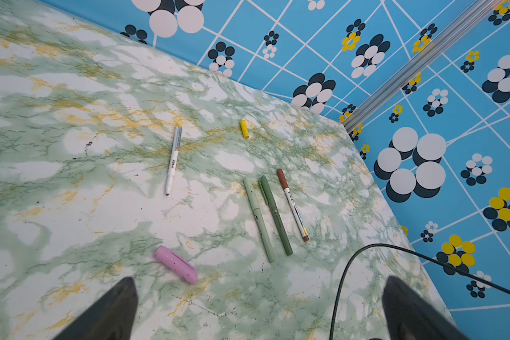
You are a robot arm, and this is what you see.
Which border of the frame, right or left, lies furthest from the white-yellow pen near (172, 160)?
Right.

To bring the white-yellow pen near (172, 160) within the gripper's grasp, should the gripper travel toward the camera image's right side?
No.

